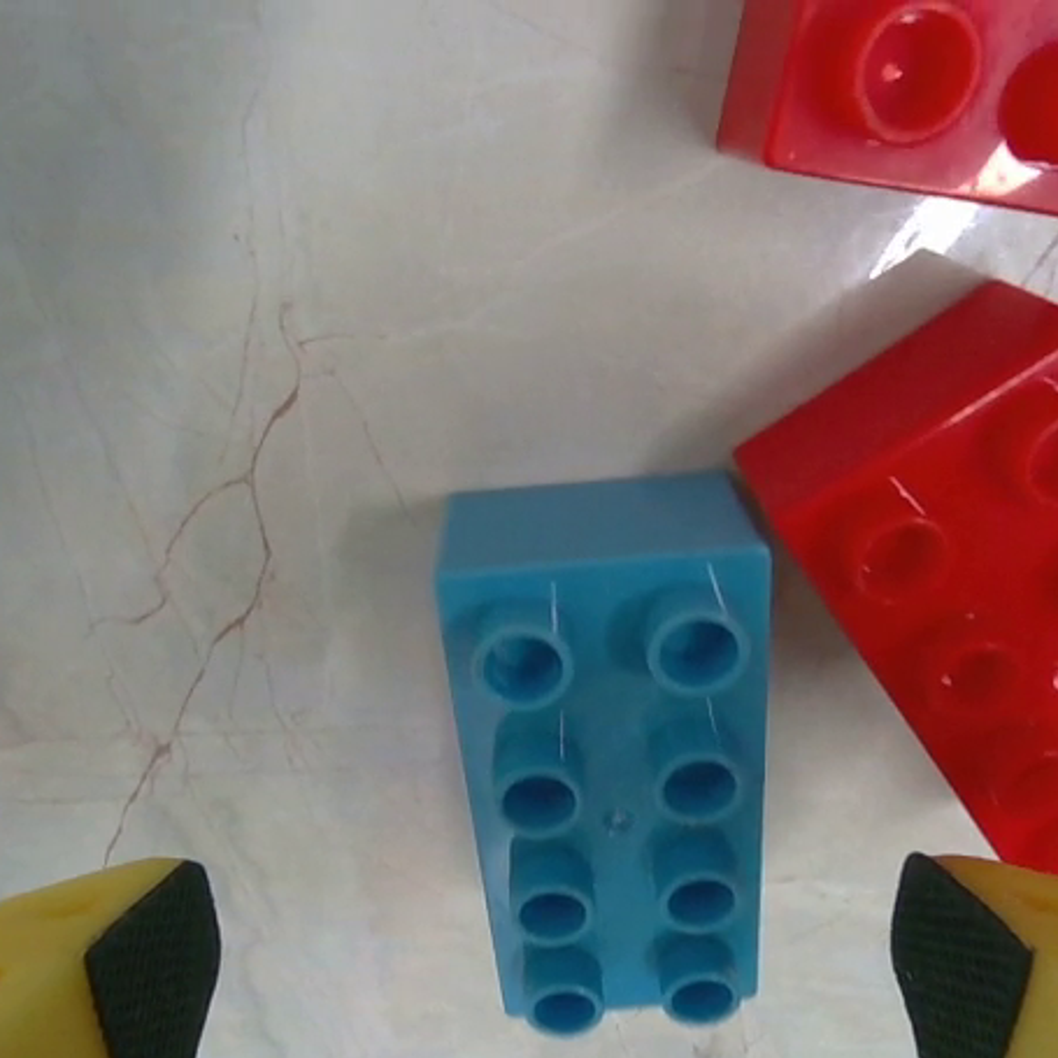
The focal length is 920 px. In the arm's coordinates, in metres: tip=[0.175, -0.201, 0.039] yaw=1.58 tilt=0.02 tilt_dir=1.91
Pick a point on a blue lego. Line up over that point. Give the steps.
Blue lego: pixel (610, 742)
Spot straight below the gripper: (553, 878)
Error right in the image ≈ 0.005 m
Error up in the image ≈ 0.014 m
Image right, in the arm's axes = (cos(yaw), sin(yaw)) = (cos(1.58), sin(1.58)) = (-0.009, 1.000)
Image up, in the arm's axes = (-sin(yaw), cos(yaw)) = (-1.000, -0.009)
Move = error right × image right + error up × image up = 0.005 × (-0.009, 1.000) + 0.014 × (-1.000, -0.009) = (-0.014, 0.005) m
Target = tip + move = (0.175, -0.201) + (-0.014, 0.005) = (0.161, -0.196) m
Distance to move = √((-0.014)² + 0.005²) = 0.015 m
Lined up already (within 0.02 m)? 0.015 < 0.02, so yes
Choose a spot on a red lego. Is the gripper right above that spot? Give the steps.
Red lego: pixel (1024, 582)
Spot straight below the gripper: (553, 878)
Error right in the image ≈ 0.044 m
Error up in the image ≈ 0.033 m
Image right, in the arm's axes = (cos(yaw), sin(yaw)) = (cos(1.58), sin(1.58)) = (-0.009, 1.000)
Image up, in the arm's axes = (-sin(yaw), cos(yaw)) = (-1.000, -0.009)
Move = error right × image right + error up × image up = 0.044 × (-0.009, 1.000) + 0.033 × (-1.000, -0.009) = (-0.033, 0.044) m
Target = tip + move = (0.175, -0.201) + (-0.033, 0.044) = (0.142, -0.157) m
Distance to move = √((-0.033)² + 0.044²) = 0.055 m
Lined up (within 0.02 m)? 0.055 ≥ 0.02, so no
